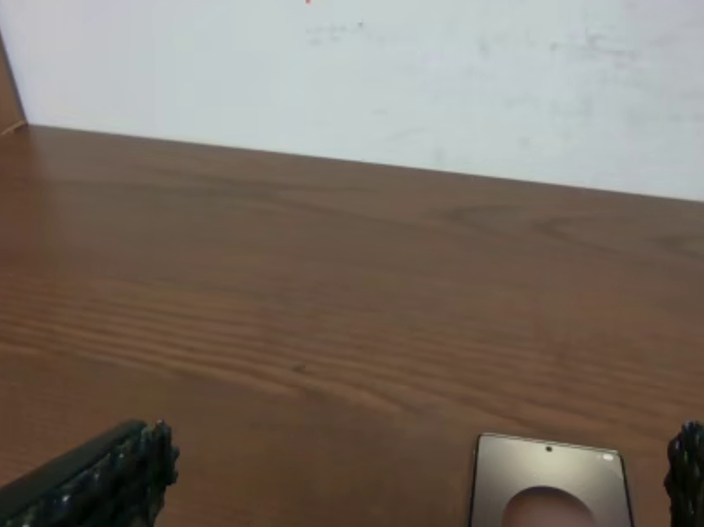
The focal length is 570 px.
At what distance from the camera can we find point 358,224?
50.8 cm

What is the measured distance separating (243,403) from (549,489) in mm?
172

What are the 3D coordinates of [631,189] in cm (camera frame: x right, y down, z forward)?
(29.6, -7.9, 56.8)

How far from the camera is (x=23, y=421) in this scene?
32.5cm

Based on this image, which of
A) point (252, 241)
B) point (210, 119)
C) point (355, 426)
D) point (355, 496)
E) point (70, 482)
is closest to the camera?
point (70, 482)

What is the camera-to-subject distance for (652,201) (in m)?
0.551

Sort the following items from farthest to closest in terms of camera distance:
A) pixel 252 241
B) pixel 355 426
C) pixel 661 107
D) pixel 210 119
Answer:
pixel 210 119 → pixel 661 107 → pixel 252 241 → pixel 355 426

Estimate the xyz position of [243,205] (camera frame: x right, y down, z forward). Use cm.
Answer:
(-9.8, -5.5, 54.0)

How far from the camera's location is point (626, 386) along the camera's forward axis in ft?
1.096

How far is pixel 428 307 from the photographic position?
0.405 m

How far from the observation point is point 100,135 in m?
0.683

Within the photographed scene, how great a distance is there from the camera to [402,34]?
547 mm

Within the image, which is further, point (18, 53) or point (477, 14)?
point (18, 53)

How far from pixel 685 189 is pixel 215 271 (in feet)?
1.545

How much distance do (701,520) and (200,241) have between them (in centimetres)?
43.8

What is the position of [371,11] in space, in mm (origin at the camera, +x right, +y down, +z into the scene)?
(20, -244, 544)

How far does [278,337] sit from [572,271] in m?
0.238

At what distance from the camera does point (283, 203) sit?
54.1cm

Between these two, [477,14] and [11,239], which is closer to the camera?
[11,239]

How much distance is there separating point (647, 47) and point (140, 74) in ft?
1.712

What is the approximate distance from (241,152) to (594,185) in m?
0.386

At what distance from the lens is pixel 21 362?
0.364 m

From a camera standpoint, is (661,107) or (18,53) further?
(18,53)
